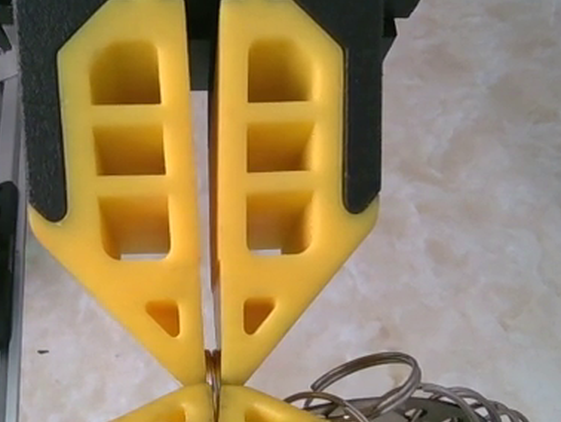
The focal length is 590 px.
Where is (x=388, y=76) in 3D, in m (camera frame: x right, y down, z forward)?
(0.103, -0.130, 0.576)

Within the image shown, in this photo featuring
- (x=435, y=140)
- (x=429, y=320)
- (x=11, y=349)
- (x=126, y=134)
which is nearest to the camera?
(x=126, y=134)

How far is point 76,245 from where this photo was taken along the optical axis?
0.088 m

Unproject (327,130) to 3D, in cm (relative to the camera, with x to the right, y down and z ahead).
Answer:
(0.7, -1.3, 9.5)

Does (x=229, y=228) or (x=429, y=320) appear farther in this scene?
(x=429, y=320)

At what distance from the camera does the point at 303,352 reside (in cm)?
41.2

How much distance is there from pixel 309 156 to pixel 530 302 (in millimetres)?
351

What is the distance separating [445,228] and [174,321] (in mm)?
386

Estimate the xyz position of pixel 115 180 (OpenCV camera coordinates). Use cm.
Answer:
(-2.6, -0.5, 8.9)

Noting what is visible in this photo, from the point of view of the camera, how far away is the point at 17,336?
1.541 ft

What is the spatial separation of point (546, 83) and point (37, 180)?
52.5 centimetres

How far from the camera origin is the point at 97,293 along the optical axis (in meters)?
0.089

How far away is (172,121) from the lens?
3.56 inches

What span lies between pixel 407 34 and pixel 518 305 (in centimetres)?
31.9

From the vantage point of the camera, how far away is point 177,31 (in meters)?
0.090

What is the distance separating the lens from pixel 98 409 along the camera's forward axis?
413mm

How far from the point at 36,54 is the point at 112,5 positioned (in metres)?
0.014

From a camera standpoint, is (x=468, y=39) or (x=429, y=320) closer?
(x=429, y=320)

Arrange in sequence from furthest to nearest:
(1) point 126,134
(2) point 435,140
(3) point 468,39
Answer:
1. (3) point 468,39
2. (2) point 435,140
3. (1) point 126,134

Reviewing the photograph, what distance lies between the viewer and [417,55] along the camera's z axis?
58.7cm

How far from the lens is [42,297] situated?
488 mm

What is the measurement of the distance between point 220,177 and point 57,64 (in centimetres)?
3.1

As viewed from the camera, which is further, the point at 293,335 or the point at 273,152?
the point at 293,335
